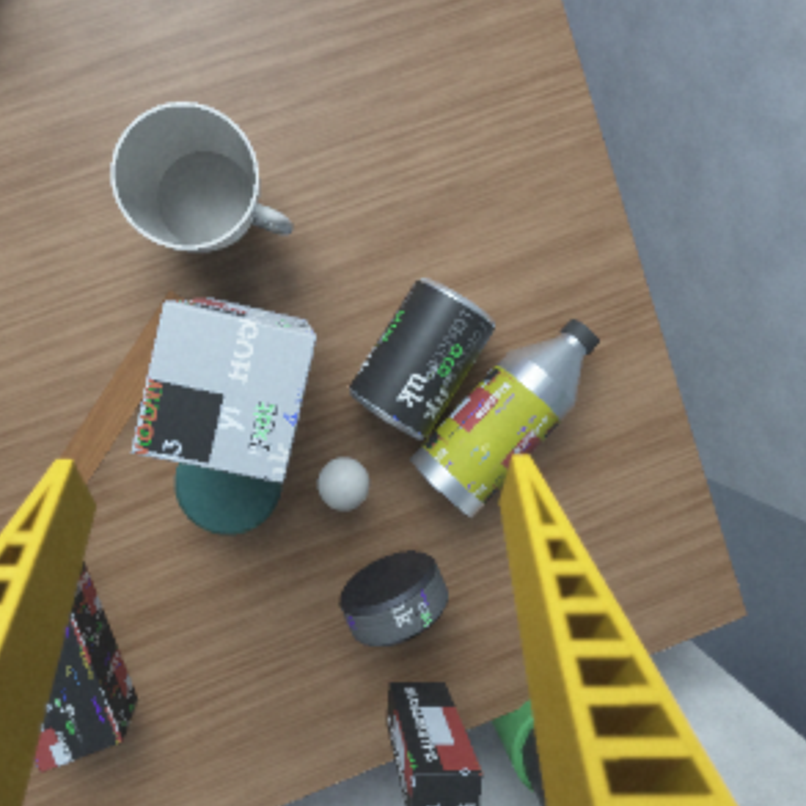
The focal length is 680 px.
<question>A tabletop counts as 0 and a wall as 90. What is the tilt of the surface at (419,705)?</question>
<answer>90°</answer>
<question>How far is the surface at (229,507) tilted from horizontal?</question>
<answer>0°</answer>
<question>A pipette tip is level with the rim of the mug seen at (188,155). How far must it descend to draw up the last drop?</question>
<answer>11.4 cm</answer>
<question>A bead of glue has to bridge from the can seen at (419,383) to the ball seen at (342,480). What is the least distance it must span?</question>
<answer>4.5 cm</answer>
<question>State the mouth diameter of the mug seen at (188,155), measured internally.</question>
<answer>8.9 cm</answer>
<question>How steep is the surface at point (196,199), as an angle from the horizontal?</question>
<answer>0°</answer>
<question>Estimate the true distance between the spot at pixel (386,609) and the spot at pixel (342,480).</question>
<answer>10.1 cm</answer>
